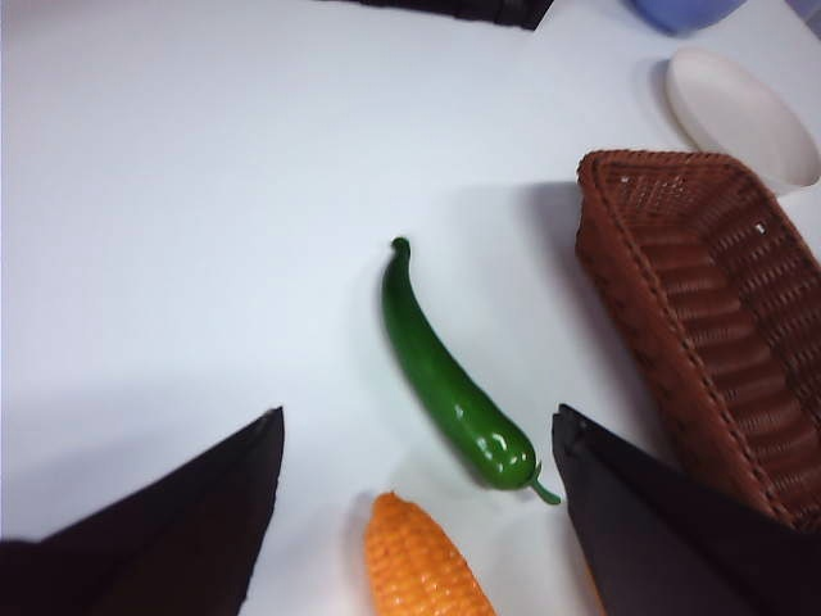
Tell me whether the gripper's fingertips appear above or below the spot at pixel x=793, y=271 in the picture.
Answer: below
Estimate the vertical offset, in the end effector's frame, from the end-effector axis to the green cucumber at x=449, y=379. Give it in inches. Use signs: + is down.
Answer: +2.5
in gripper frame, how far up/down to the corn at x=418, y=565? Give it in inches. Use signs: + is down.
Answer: +4.0
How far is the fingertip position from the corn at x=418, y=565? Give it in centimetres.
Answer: 12.0
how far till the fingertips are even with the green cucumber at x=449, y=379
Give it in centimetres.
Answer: 14.8
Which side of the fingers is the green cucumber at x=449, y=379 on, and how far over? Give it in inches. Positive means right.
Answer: +0.6
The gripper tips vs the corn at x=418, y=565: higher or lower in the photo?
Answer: higher
